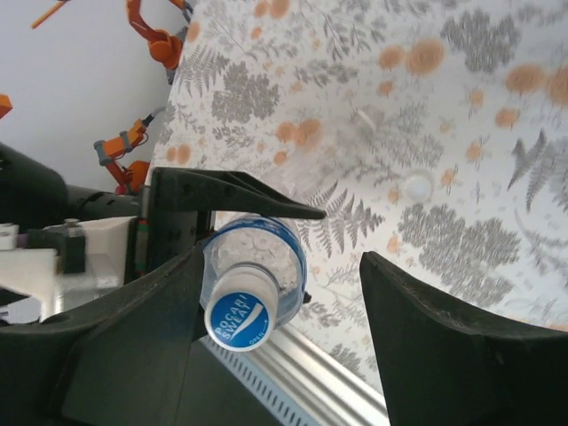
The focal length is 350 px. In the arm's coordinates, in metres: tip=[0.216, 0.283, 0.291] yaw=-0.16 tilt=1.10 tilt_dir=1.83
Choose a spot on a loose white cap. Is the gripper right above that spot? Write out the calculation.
Loose white cap: pixel (417, 185)
Spot straight below the gripper: (453, 247)
Gap right in the image: about -0.034 m
Gap up in the image: about 0.069 m
Image right, in the arm's axes = (cos(yaw), sin(yaw)) = (cos(-0.16), sin(-0.16)) = (0.987, -0.159)
Image up, in the arm's axes = (-sin(yaw), cos(yaw)) = (0.159, 0.987)
Move = gap right * image right + gap up * image up = -0.034 * (0.987, -0.159) + 0.069 * (0.159, 0.987) = (-0.023, 0.074) m
New position = tip + move = (0.216, 0.283) + (-0.023, 0.074) = (0.193, 0.357) m
Length of the move = sqrt((-0.023)^2 + 0.074^2) = 0.077 m
Lined up (within 0.02 m)? 0.077 >= 0.02, so no
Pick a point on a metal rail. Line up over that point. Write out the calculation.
Metal rail: pixel (302, 382)
Spot straight below the gripper: (453, 247)
Gap right in the image: about -0.194 m
Gap up in the image: about -0.185 m
Image right, in the arm's axes = (cos(yaw), sin(yaw)) = (cos(-0.16), sin(-0.16)) = (0.987, -0.159)
Image up, in the arm's axes = (-sin(yaw), cos(yaw)) = (0.159, 0.987)
Move = gap right * image right + gap up * image up = -0.194 * (0.987, -0.159) + (-0.185) * (0.159, 0.987) = (-0.221, -0.152) m
New position = tip + move = (0.216, 0.283) + (-0.221, -0.152) = (-0.005, 0.131) m
Length of the move = sqrt((-0.221)^2 + (-0.152)^2) = 0.268 m
Lined up before the move (within 0.02 m)? 0.268 >= 0.02, so no
